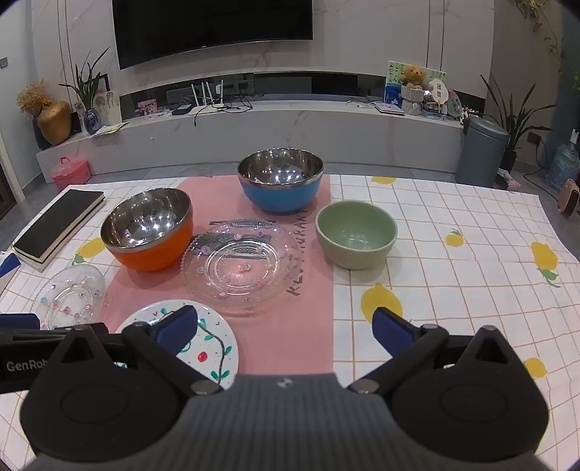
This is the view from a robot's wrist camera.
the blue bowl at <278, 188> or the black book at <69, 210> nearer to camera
blue bowl
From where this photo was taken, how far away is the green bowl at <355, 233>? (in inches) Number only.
13.9
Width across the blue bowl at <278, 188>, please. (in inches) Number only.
4.4
